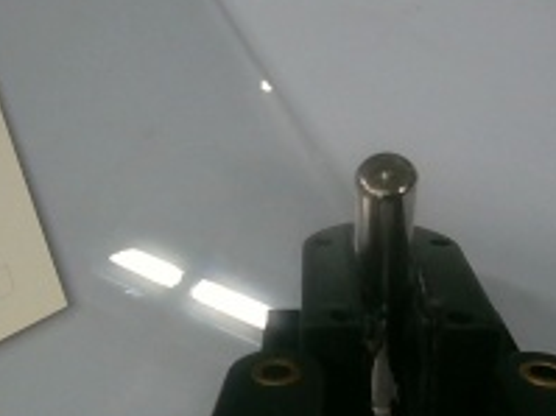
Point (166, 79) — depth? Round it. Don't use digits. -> Nineteen centimetres.
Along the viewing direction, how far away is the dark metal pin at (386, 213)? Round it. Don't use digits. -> Eight centimetres.
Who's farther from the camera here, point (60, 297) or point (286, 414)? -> Point (60, 297).
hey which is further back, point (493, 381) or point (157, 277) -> Point (157, 277).
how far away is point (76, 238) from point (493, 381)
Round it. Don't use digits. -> Eleven centimetres.
